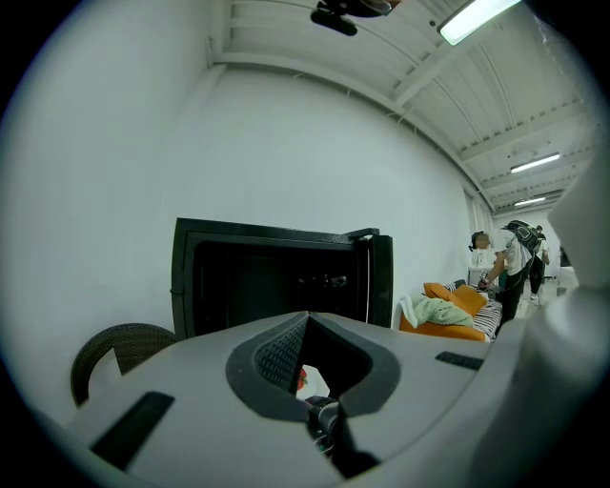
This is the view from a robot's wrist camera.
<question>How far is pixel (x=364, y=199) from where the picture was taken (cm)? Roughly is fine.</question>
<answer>97 cm</answer>
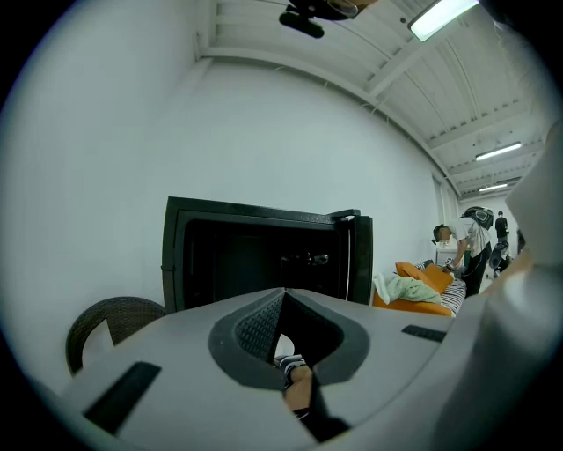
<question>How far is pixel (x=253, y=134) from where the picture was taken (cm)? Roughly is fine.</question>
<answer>79 cm</answer>
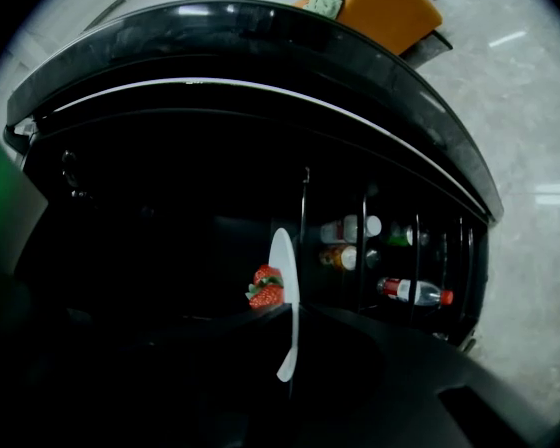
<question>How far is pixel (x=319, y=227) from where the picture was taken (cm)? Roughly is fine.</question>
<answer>40 cm</answer>
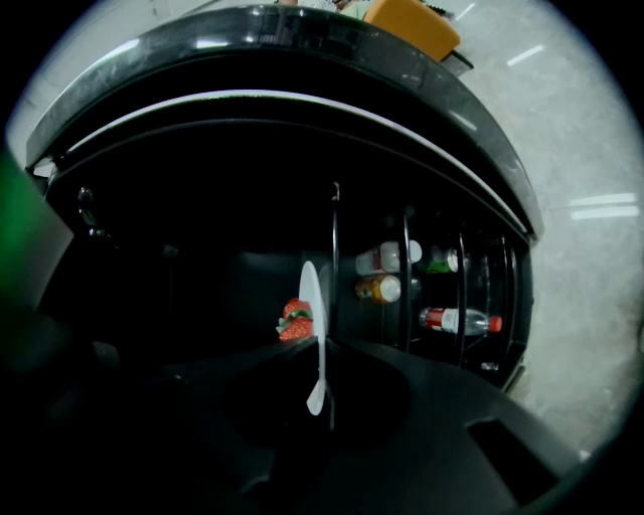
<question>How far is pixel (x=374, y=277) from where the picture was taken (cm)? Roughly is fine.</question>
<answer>32 cm</answer>
